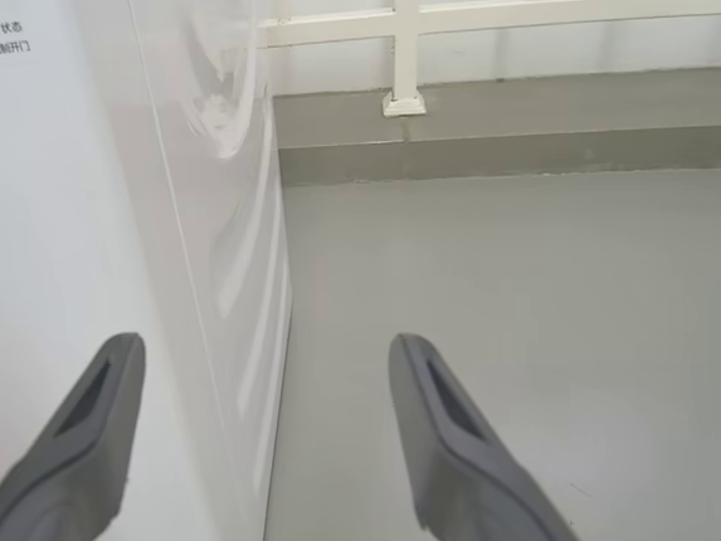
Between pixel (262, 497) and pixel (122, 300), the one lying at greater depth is pixel (262, 497).
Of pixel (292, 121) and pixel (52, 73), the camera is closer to pixel (52, 73).
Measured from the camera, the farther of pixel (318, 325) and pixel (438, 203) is pixel (438, 203).
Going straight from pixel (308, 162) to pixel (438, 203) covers twenty-four centimetres.
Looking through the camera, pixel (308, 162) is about one hundred fifteen centimetres away.
